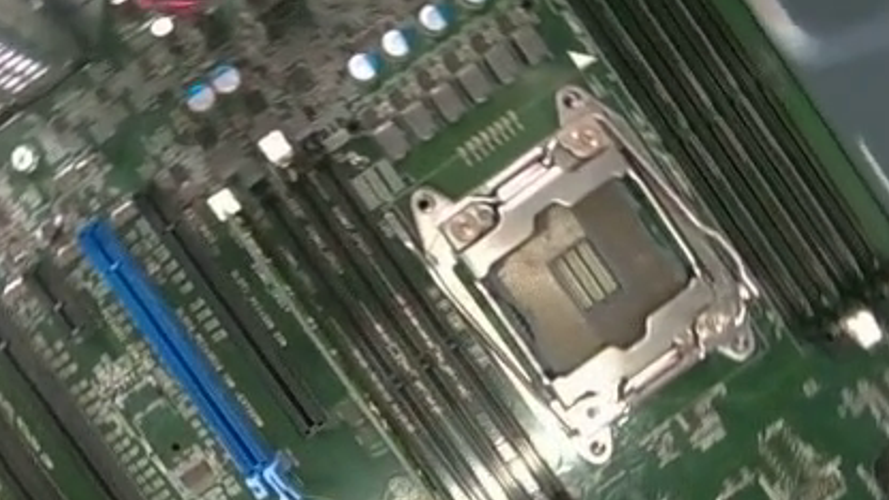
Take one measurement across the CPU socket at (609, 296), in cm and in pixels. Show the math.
True size ≈ 8.4 cm
Edge pixels: (507, 168), (674, 376)
Size in pixels = √((674 - 507)² + (376 - 168)²) = 267 px
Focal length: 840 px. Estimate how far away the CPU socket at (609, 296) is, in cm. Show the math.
Distance = focal length × true size / size in pixels = 840 × 8.4 / 267 = 26.4 cm
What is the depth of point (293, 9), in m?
0.257
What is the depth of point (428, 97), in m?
0.261
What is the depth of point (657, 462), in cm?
26.9
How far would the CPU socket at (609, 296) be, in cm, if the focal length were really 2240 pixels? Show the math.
Distance = focal length × true size / size in pixels = 2240 × 8.4 / 267 = 70.5 cm
